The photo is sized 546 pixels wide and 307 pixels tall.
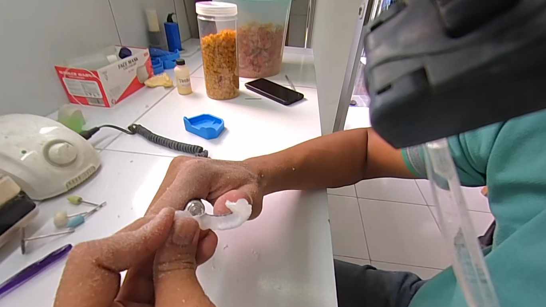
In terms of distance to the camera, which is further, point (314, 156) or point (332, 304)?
point (314, 156)

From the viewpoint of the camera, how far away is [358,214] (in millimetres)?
1335

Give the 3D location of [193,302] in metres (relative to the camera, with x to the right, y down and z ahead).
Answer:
(-0.041, 0.077, 0.128)

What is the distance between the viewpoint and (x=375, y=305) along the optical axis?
467 mm

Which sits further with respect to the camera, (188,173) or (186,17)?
(186,17)

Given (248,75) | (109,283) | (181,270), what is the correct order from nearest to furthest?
1. (109,283)
2. (181,270)
3. (248,75)

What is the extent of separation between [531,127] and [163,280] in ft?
1.028

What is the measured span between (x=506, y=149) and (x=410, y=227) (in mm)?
1254

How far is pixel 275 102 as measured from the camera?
644 millimetres

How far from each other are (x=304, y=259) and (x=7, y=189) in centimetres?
29.6

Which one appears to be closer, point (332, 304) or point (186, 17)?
point (332, 304)

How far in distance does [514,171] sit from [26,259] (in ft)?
1.666

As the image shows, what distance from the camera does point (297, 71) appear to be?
0.912 metres

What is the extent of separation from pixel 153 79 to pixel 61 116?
0.242 meters

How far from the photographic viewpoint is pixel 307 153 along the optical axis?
0.337 meters

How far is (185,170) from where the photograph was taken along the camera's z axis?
208mm

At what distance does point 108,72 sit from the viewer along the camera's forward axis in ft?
1.840

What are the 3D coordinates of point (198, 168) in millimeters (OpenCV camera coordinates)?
(-63, 13, 210)

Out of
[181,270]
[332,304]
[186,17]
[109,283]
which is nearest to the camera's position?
[109,283]

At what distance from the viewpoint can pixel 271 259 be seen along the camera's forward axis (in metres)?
0.299

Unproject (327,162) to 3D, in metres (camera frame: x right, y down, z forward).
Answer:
(0.077, 0.013, 0.349)

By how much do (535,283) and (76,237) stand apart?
460 millimetres

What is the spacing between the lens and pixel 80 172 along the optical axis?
14.32 inches
